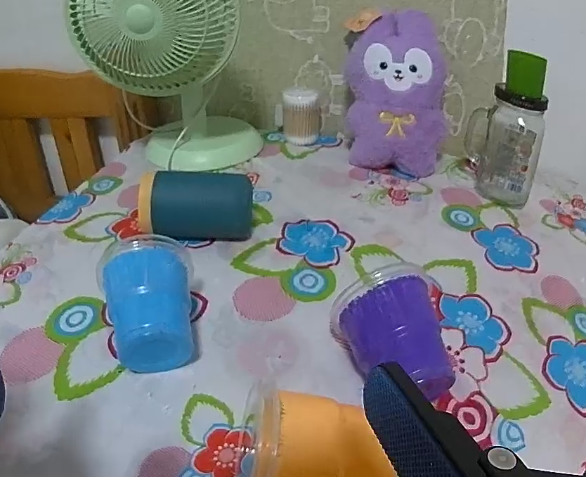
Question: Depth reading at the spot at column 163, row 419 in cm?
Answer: around 25.9 centimetres

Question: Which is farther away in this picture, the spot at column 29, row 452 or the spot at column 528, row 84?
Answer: the spot at column 528, row 84

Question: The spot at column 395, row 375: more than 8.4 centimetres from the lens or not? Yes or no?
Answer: yes

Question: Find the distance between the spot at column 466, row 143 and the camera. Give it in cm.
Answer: around 62.2 centimetres

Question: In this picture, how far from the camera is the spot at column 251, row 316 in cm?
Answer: around 34.5 centimetres

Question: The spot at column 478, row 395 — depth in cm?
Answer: around 28.4 centimetres

